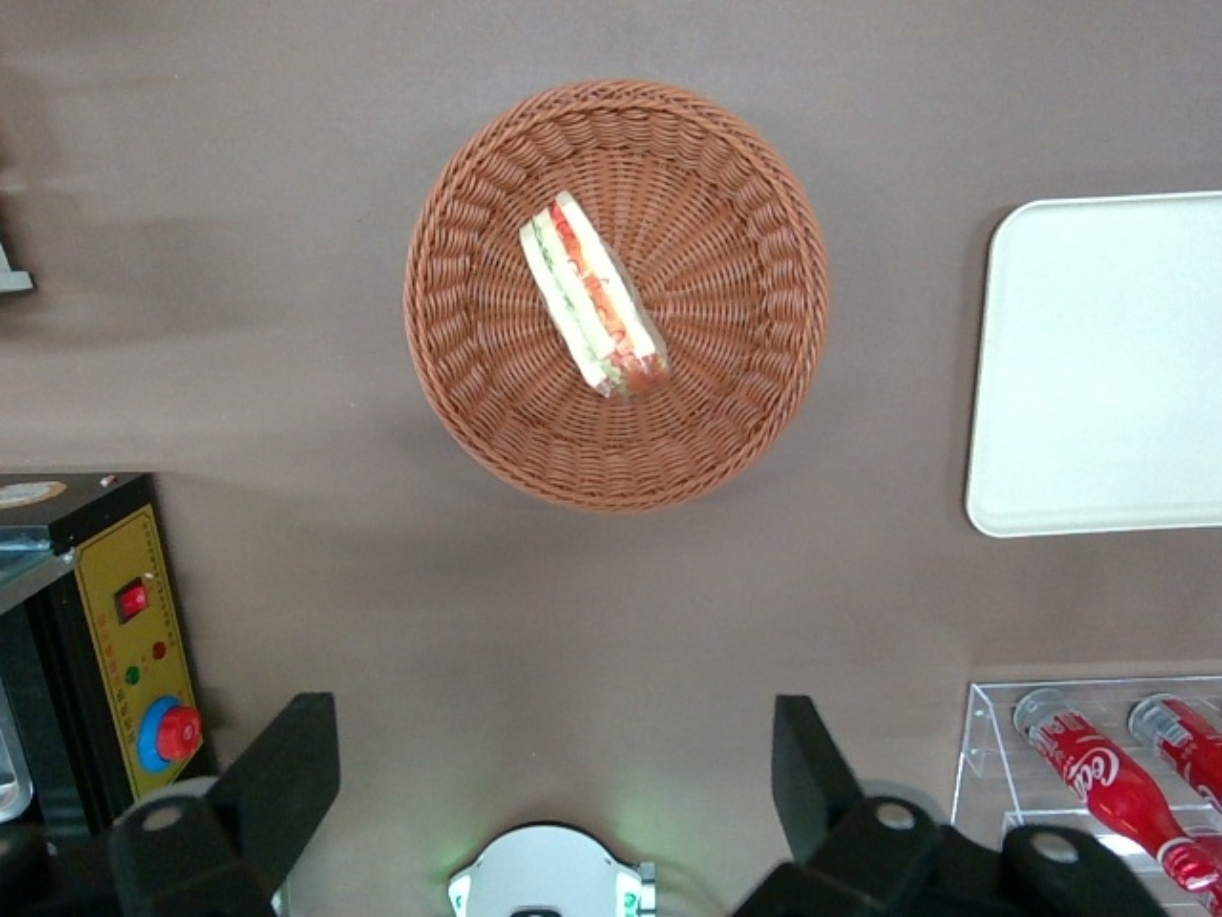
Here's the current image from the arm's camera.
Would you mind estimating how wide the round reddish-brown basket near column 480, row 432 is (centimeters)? 28.9 cm
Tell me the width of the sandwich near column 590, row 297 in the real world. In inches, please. 2.1 in
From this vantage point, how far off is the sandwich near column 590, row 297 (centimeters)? 46.7 cm
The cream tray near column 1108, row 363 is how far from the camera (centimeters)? 58.0 cm
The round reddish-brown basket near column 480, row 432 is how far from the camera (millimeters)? 544 mm
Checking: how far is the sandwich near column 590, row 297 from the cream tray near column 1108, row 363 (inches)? 16.6 in
